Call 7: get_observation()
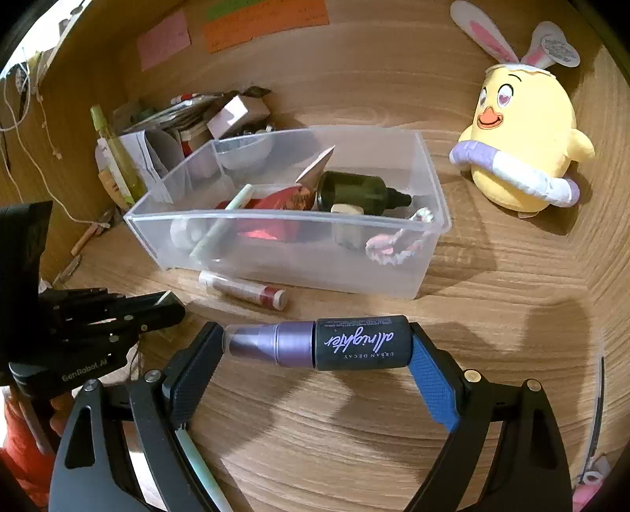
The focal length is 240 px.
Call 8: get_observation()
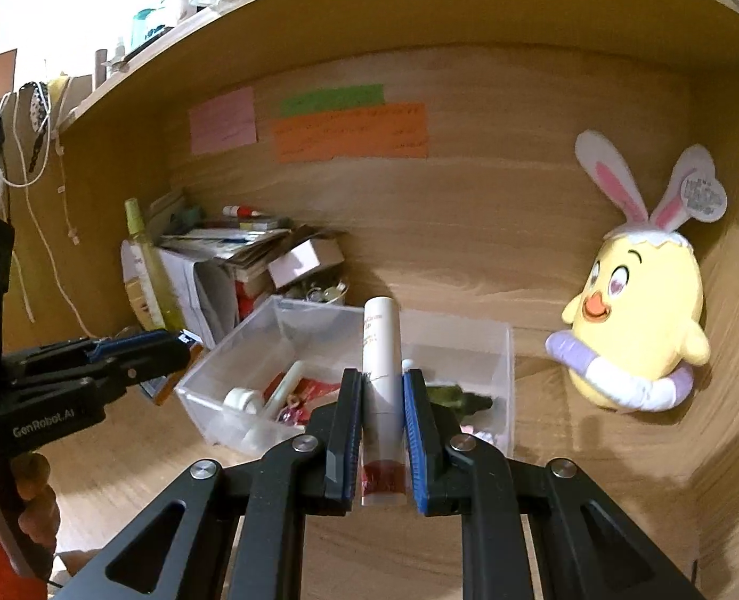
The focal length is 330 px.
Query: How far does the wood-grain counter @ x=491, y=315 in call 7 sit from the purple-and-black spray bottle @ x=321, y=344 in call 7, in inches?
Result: 5.5
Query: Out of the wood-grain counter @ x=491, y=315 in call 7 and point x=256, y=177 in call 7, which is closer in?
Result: wood-grain counter @ x=491, y=315 in call 7
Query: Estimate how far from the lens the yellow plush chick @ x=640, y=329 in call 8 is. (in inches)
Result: 7.8
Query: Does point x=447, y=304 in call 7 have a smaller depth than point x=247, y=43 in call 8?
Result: Yep
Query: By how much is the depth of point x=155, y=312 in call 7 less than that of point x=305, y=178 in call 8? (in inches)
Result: 10.5
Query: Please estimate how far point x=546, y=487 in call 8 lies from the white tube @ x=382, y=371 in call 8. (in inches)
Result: 2.8
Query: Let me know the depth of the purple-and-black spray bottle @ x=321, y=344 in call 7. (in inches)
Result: 3.9
